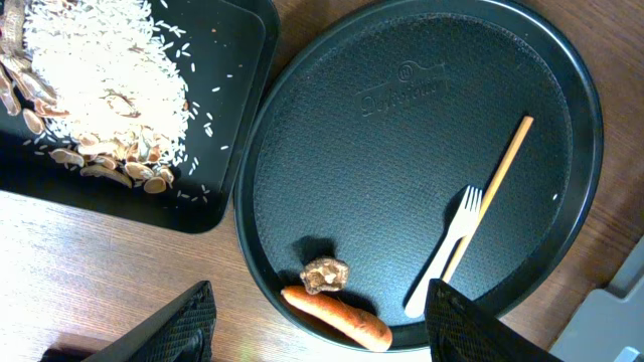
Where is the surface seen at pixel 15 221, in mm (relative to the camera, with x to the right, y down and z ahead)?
(-262, 34, 277)

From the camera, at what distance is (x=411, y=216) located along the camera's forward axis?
333 millimetres

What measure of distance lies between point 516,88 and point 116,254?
40.5cm

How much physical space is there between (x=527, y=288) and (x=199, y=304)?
16.13 inches

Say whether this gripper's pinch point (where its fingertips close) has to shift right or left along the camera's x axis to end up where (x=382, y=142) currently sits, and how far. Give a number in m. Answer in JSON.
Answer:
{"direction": "right", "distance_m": 0.057}

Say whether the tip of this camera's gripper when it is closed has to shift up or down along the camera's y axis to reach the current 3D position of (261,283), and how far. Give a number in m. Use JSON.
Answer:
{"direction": "down", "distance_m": 0.063}

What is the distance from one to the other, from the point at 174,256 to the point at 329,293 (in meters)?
0.16

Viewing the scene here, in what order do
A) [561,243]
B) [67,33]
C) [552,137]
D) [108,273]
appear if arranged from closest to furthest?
[67,33], [108,273], [552,137], [561,243]

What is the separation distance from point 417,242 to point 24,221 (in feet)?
1.19

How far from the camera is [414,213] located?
0.33 m

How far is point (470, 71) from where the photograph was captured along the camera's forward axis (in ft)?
0.96

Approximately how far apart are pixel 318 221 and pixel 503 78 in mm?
219

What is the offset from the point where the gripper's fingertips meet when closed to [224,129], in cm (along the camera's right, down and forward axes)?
(-8.2, -7.8, 18.0)

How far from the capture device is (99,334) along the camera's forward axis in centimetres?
32.3

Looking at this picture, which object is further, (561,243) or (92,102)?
(561,243)

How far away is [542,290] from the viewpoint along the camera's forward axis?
1.316 feet

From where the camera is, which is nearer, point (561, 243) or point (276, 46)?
point (276, 46)

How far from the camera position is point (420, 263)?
353mm

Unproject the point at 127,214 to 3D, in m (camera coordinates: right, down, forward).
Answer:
(-0.154, 0.026, 0.255)

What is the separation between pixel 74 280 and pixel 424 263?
345 millimetres

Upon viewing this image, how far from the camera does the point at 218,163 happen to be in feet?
0.93

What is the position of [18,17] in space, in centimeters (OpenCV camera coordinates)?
(-20.8, -11.2, 22.2)

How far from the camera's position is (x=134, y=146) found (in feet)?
0.87

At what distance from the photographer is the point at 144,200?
0.28 meters

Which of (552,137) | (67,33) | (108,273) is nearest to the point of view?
(67,33)

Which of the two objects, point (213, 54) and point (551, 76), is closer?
point (213, 54)

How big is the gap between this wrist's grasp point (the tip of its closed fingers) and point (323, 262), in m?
0.22
